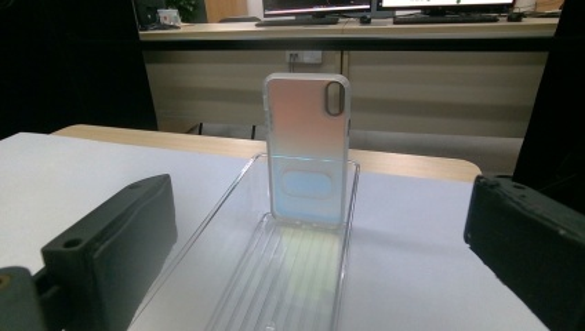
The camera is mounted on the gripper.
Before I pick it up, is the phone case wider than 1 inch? yes
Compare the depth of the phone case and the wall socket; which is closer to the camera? phone case
